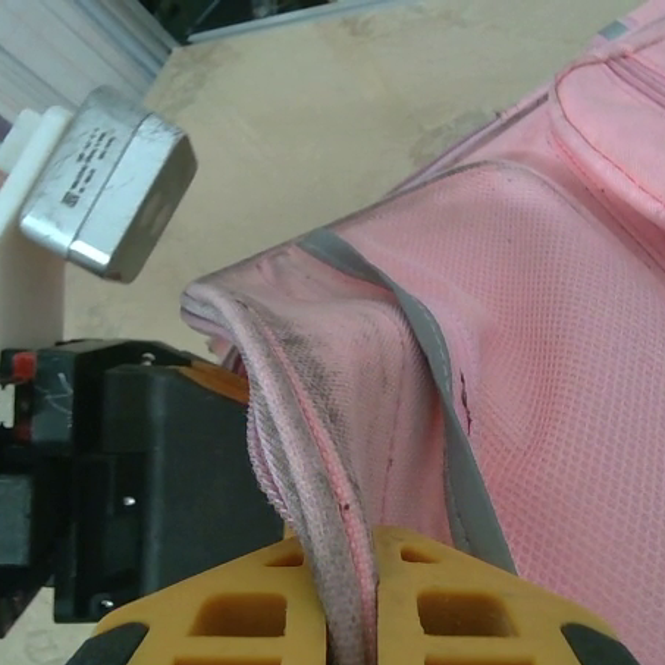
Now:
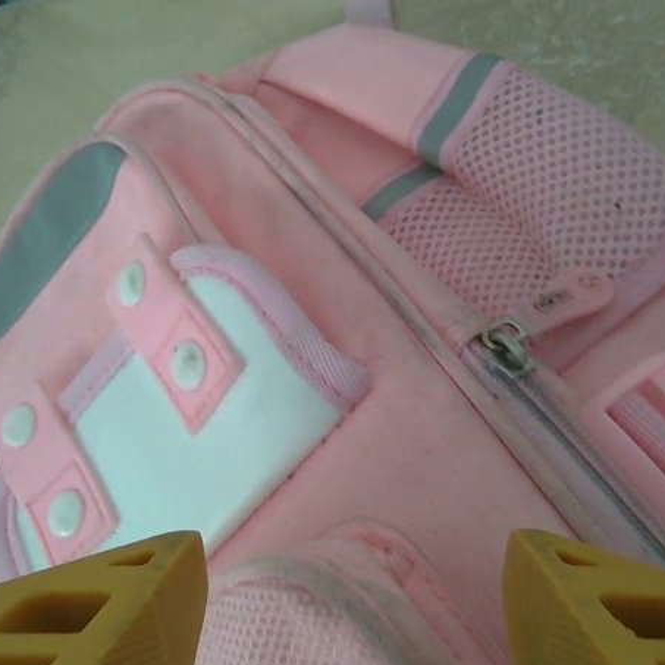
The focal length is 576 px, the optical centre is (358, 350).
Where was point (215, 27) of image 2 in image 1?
[408, 57]
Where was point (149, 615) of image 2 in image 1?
on the gripper
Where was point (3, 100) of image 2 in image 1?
[188, 108]
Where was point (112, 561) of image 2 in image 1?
on the gripper
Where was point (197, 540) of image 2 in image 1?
on the gripper
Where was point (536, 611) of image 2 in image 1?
on the gripper
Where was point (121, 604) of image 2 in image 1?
on the gripper
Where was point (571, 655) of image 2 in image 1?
on the gripper
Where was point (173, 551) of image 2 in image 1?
on the gripper
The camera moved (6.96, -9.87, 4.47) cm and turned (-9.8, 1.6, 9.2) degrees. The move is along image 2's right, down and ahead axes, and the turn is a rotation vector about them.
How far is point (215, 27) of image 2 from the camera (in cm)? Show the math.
In image 1: (408, 57)
Lens distortion: small
Without the rotation = (408, 57) rotated by (9.8, -1.6, -9.2) degrees = (335, -83)
Disparity in x = 335 - 215 = 120 px
Pixels from centre = 335 - 358 = -23 px
Depth = (focal length * move right - pixels from centre * move ahead) / disparity = (576 * 6.96 - (-23) * 4.47) / 120 = (4008.96 - (-102.81)) / 120 = 4111.77 / 120 = 34.3 cm
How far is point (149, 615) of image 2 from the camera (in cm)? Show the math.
In image 1: it moves with the camera, so can't triangulate
Depth ~ 7.0 cm
